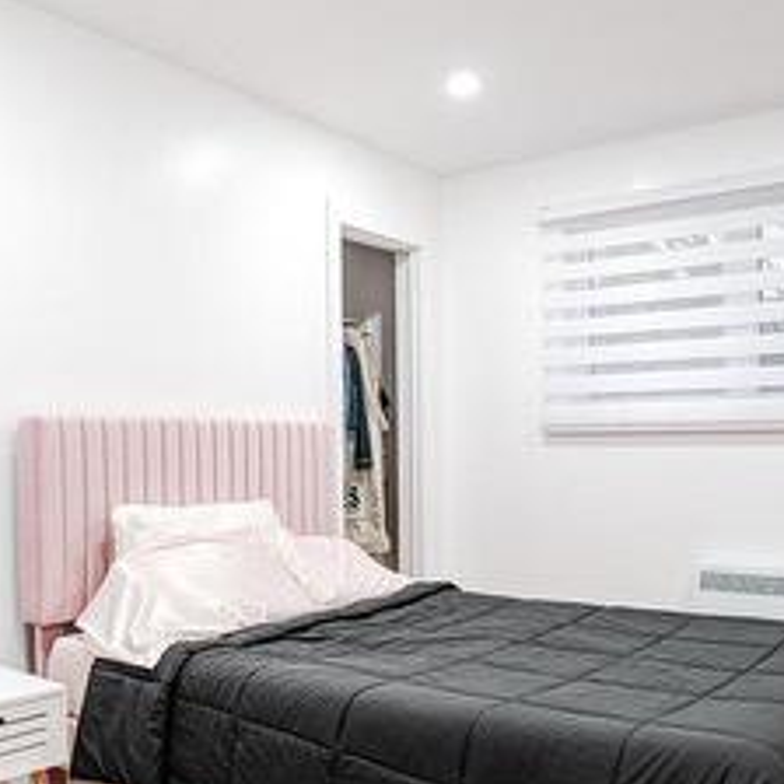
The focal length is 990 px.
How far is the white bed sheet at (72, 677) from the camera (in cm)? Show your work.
Edge pixels: (87, 639), (67, 714)
Physical span ≈ 23.8 cm
Span in pixels = √((87 - 67)² + (714 - 639)²) = 78 px
Distance = focal length × physical span / span in pixels = 990 × 23.8 / 78 = 302.1 cm
